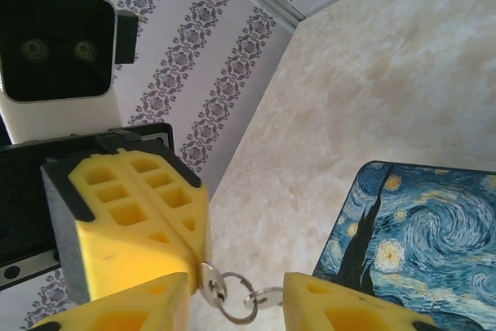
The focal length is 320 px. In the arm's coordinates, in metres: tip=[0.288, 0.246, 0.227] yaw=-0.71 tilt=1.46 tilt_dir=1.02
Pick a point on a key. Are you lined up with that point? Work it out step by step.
Key: pixel (211, 281)
Going straight down, the gripper lands: below the image
Error right in the image ≈ -0.009 m
Error up in the image ≈ 0.006 m
Image right, in the arm's axes = (cos(yaw), sin(yaw)) = (cos(-0.71), sin(-0.71)) = (0.758, -0.652)
Image up, in the arm's axes = (-sin(yaw), cos(yaw)) = (0.652, 0.758)
Move = error right * image right + error up * image up = -0.009 * (0.758, -0.652) + 0.006 * (0.652, 0.758) = (-0.003, 0.010) m
Goal = tip + move = (0.288, 0.246) + (-0.003, 0.010) = (0.285, 0.256) m
Distance to move = sqrt((-0.003)^2 + 0.010^2) = 0.010 m
Lined up (within 0.02 m)? 0.010 < 0.02, so yes
